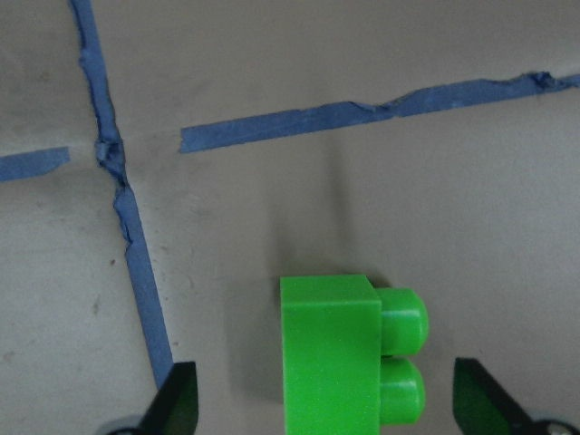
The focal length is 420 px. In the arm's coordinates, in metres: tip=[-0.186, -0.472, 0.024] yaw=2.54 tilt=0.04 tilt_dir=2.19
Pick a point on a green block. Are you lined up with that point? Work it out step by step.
Green block: pixel (343, 390)
Spot straight below the gripper: (322, 369)
Gap right in the picture ≈ 0.008 m
Gap up in the picture ≈ -0.009 m
Picture right, in the arm's axes = (cos(yaw), sin(yaw)) = (cos(2.54), sin(2.54)) = (-0.824, 0.566)
Picture up, in the arm's axes = (-sin(yaw), cos(yaw)) = (-0.566, -0.824)
Move = gap right * picture right + gap up * picture up = 0.008 * (-0.824, 0.566) + (-0.009) * (-0.566, -0.824) = (-0.001, 0.012) m
New position = tip + move = (-0.186, -0.472) + (-0.001, 0.012) = (-0.187, -0.460) m
Distance to move = sqrt((-0.001)^2 + 0.012^2) = 0.012 m
Lined up (within 0.02 m)? 0.012 < 0.02, so yes
